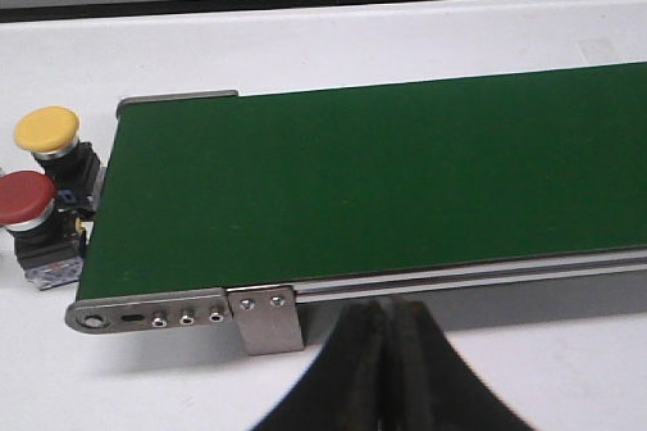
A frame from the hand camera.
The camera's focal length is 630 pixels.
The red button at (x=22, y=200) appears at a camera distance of 35.6 cm.
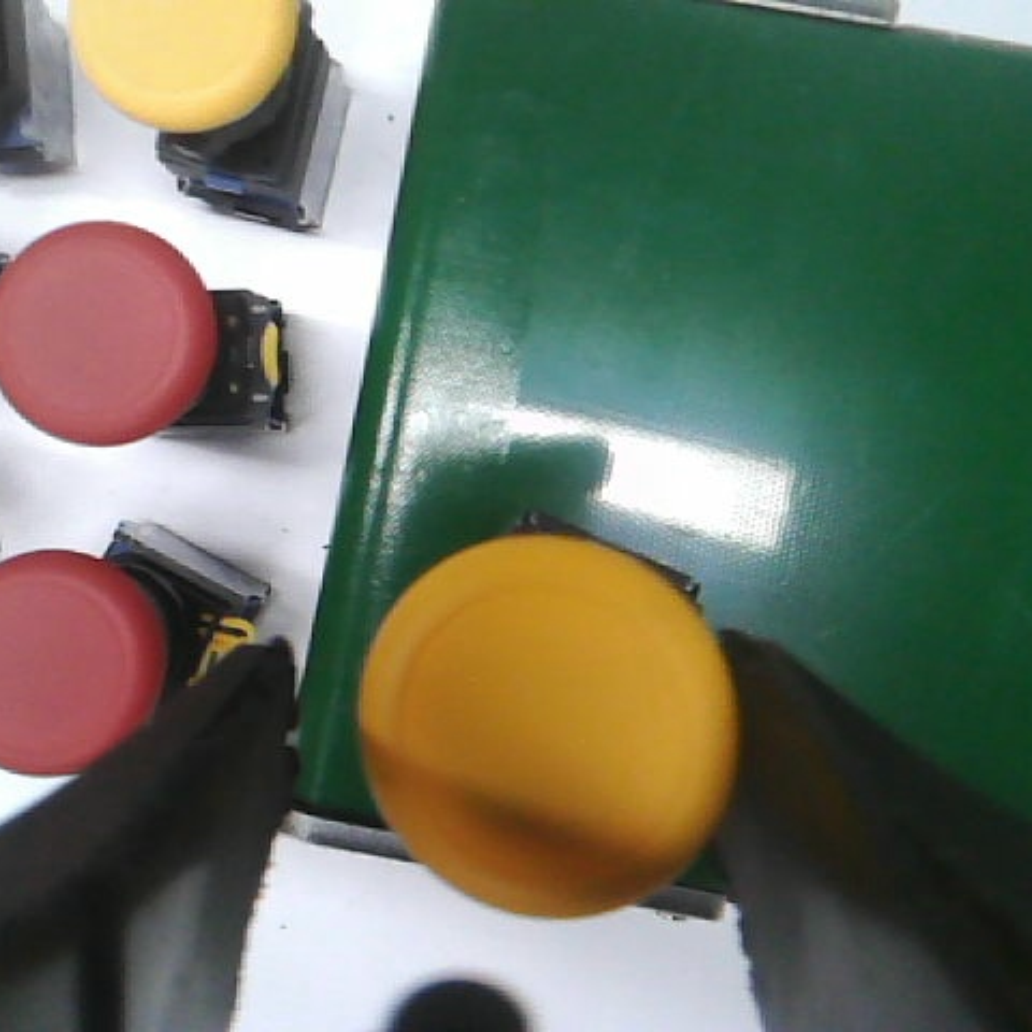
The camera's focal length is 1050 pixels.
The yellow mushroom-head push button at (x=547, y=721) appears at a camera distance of 10.3 cm.
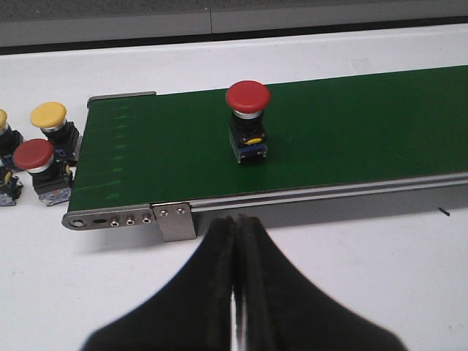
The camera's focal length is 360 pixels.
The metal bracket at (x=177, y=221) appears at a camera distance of 35.0 cm.
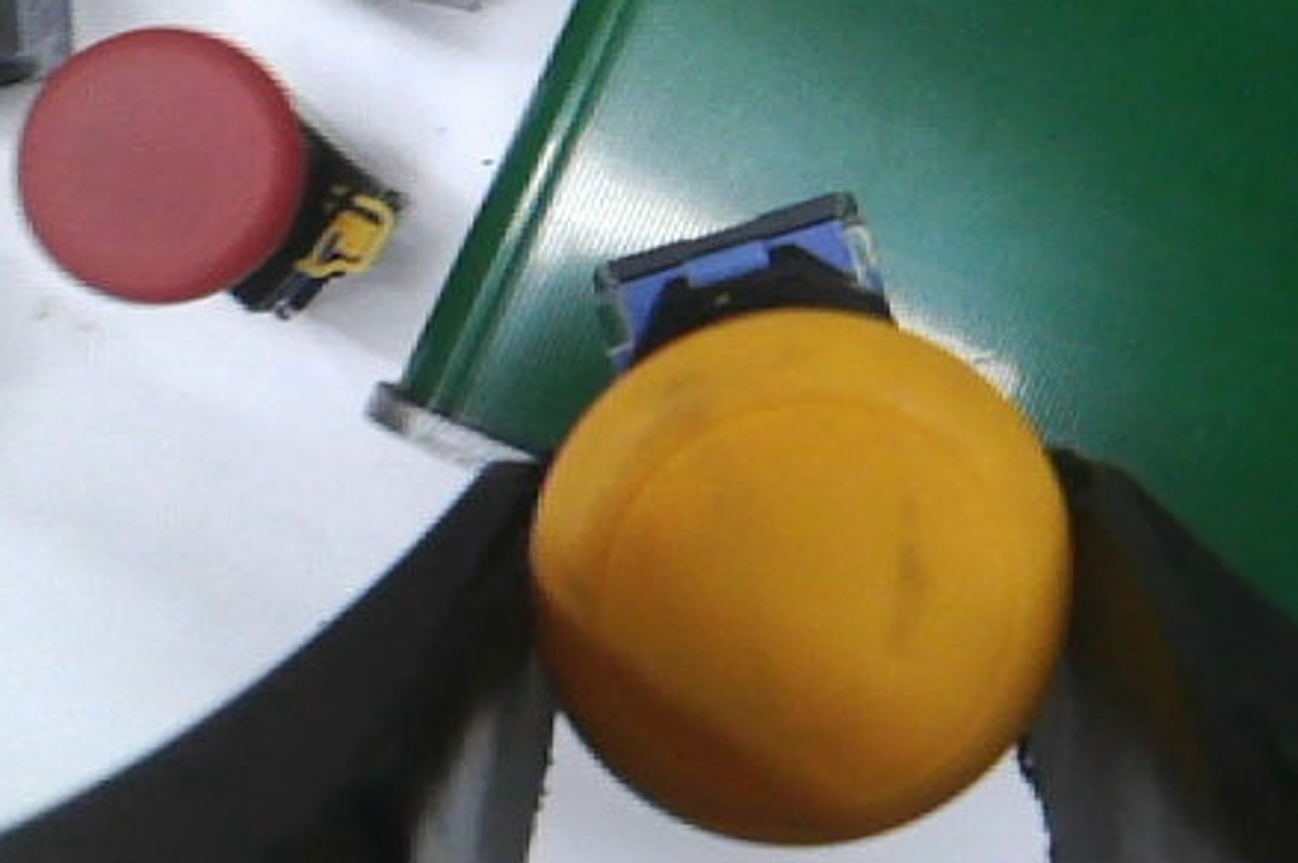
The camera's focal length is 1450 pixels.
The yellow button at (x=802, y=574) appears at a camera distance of 10.1 cm.
